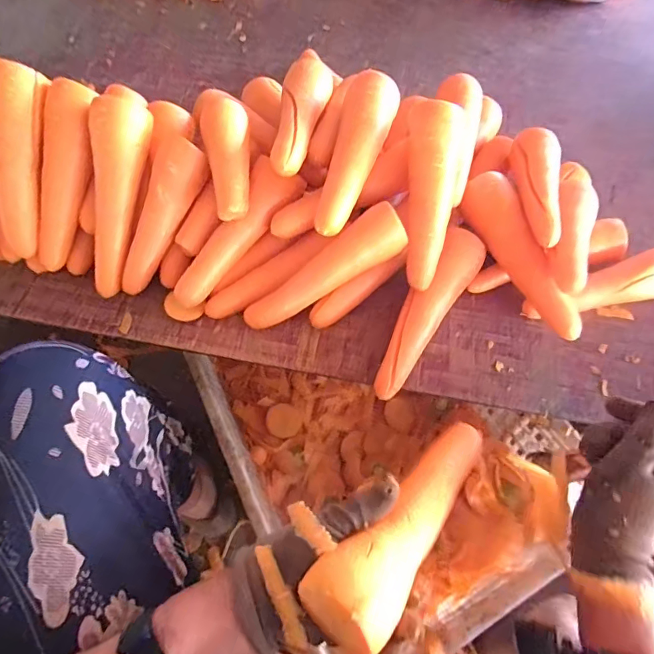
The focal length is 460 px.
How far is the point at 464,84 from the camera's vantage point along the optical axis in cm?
55.8

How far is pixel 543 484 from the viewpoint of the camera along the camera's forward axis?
35.1 centimetres

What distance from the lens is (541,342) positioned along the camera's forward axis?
504 millimetres

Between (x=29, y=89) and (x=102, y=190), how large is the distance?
127 mm

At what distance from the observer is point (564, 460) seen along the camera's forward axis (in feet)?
1.240

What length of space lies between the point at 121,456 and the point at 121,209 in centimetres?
27.1

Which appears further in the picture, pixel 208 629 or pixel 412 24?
pixel 412 24

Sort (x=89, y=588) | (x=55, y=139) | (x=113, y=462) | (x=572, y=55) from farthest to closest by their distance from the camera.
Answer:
(x=572, y=55) > (x=55, y=139) > (x=113, y=462) > (x=89, y=588)

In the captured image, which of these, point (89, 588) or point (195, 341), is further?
point (195, 341)

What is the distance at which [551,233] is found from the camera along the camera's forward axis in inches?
17.81

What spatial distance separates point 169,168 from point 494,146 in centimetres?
41.0

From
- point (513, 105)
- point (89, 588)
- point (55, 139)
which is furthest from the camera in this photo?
point (513, 105)

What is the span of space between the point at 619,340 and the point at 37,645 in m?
0.599

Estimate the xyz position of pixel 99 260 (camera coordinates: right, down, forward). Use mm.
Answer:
(-252, -74, 506)

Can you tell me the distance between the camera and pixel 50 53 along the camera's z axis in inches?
29.61

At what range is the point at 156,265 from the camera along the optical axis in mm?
513

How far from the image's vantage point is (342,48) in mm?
781

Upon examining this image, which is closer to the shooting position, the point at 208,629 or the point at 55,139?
the point at 208,629

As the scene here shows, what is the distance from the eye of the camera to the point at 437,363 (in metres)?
0.497

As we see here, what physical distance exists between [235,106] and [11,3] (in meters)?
0.689

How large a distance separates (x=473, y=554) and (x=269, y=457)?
295mm

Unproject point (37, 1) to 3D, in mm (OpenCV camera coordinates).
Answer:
(-531, -599, 838)

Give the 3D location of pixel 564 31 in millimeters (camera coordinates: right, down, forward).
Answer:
(428, -534, 823)
